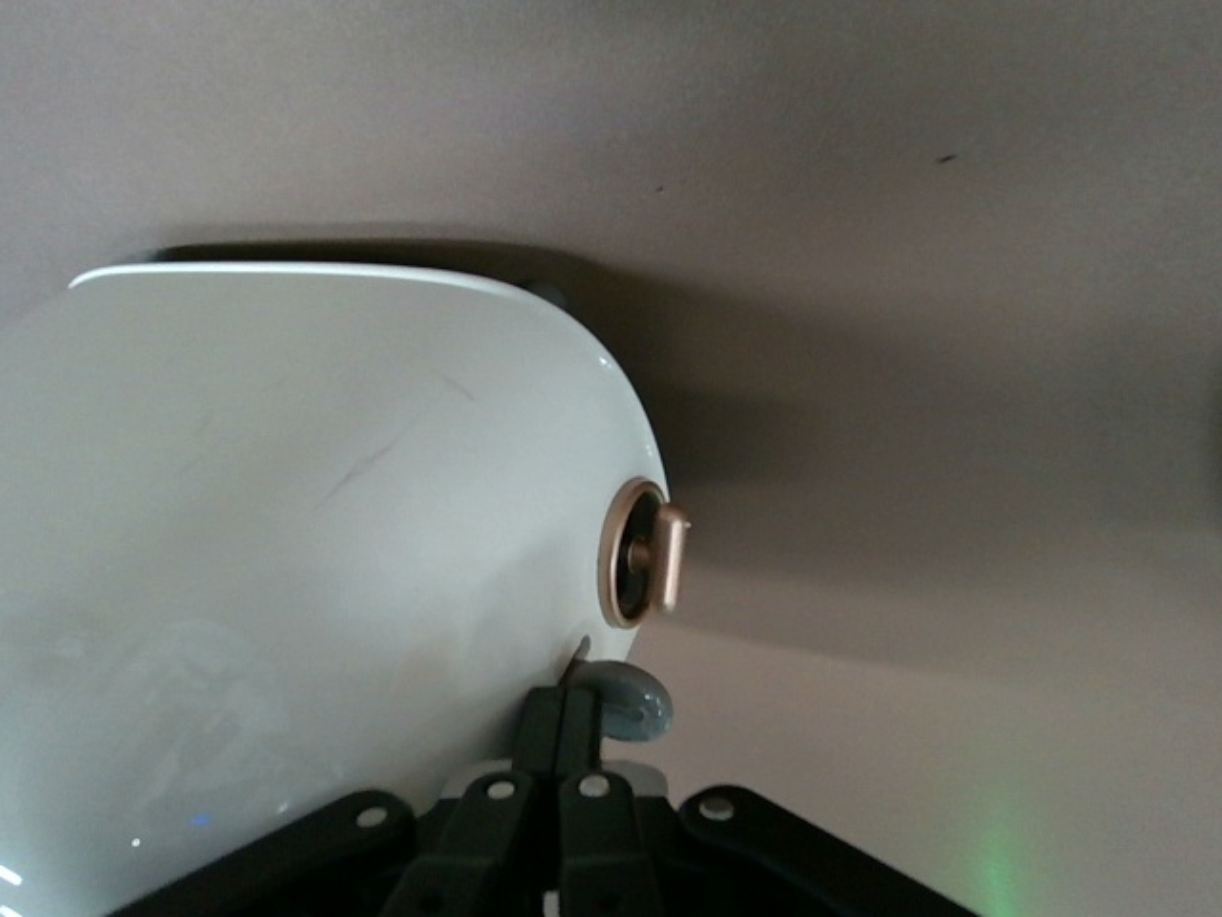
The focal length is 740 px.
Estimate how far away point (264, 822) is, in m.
0.111
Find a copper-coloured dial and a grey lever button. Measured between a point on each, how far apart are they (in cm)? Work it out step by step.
Copper-coloured dial: at (642, 554), depth ≈ 19.1 cm
Grey lever button: at (631, 703), depth ≈ 15.9 cm
Difference in the image plane ≈ 2.8 cm
Depth difference = 19.1 - 15.9 = 3.2 cm
Total distance = sqrt(difference in the image plane^2 + depth difference^2) = sqrt(2.8^2 + 3.2^2) = 4.3 cm
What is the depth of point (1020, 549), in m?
0.200
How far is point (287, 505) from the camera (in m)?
0.134
